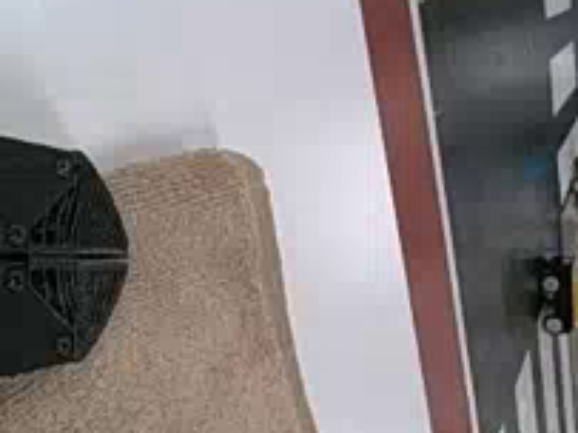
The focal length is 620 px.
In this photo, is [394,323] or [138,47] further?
[394,323]

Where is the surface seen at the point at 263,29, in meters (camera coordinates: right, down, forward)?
(-0.011, -0.087, 0.297)

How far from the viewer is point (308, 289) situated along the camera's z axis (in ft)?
1.058

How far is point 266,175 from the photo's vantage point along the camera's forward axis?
11.62 inches

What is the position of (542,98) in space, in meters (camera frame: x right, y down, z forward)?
(2.292, -1.066, 5.488)

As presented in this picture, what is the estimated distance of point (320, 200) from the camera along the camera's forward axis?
0.337 metres

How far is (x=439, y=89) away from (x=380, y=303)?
2.915 metres

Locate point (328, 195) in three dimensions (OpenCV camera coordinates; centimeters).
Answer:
(2.3, -1.2, 34.5)

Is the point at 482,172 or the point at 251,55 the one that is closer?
the point at 251,55

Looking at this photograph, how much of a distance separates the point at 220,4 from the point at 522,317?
4699 mm

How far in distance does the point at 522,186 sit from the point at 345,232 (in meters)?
4.694

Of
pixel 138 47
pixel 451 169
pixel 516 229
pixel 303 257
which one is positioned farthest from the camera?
pixel 516 229

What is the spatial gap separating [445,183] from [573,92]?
499.8cm

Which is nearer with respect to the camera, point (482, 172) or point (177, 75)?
point (177, 75)

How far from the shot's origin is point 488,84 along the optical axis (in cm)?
392.8

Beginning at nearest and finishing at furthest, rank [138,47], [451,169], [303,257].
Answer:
[138,47] < [303,257] < [451,169]

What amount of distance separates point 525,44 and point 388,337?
5.100 m

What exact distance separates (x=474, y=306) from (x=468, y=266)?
24.6 cm

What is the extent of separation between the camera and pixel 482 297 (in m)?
3.643

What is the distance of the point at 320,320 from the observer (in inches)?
13.10

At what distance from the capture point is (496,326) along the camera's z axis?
153.84 inches

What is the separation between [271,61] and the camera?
302 millimetres

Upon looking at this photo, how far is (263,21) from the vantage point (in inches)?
11.72
